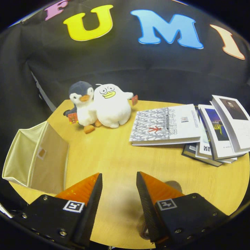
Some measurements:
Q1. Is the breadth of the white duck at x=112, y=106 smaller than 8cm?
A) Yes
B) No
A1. B) No

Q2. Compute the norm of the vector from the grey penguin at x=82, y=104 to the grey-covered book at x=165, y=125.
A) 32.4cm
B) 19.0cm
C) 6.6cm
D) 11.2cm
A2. A) 32.4cm

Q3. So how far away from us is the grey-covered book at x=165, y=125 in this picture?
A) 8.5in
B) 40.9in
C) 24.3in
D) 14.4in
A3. D) 14.4in

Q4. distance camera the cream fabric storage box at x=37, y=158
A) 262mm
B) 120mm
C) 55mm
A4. A) 262mm

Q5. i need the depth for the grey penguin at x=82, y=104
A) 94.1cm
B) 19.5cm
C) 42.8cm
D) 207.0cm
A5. C) 42.8cm

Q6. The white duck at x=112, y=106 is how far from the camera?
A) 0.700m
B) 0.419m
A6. B) 0.419m

